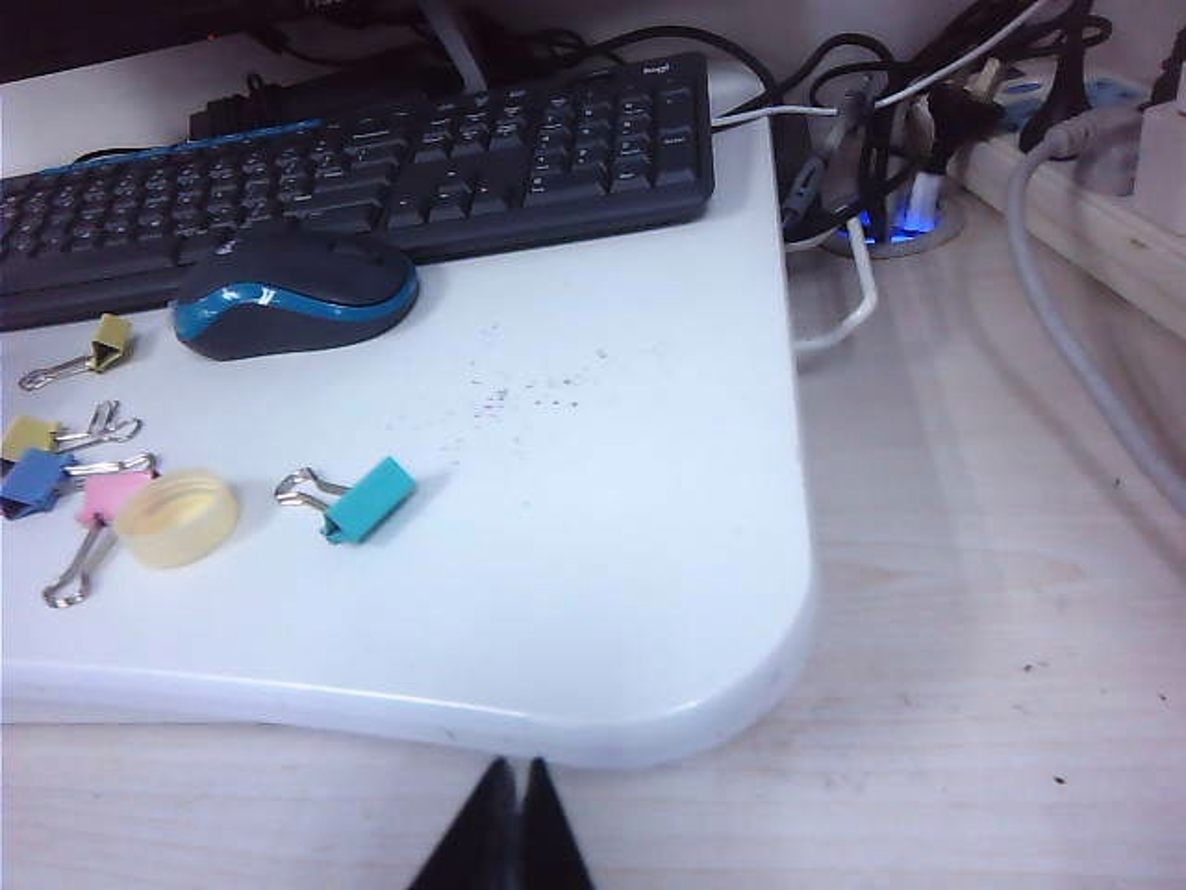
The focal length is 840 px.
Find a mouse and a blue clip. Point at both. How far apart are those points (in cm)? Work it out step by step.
Mouse: at (278, 292), depth ~ 32.2 cm
Blue clip: at (30, 490), depth ~ 28.5 cm
Gap in the image plane ~ 10.1 cm
Depth gap = 32.2 - 28.5 = 3.7 cm
Straight-line distance = sqrt(gap in the image plane**2 + depth gap**2) = sqrt(10.1**2 + 3.7**2) = 10.8 cm
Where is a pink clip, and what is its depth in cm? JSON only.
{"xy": [104, 492], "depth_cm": 27.3}
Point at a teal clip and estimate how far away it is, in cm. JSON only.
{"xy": [373, 499], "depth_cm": 24.1}
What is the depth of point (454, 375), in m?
0.304
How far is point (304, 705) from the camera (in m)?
0.208
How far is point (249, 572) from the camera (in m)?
0.242
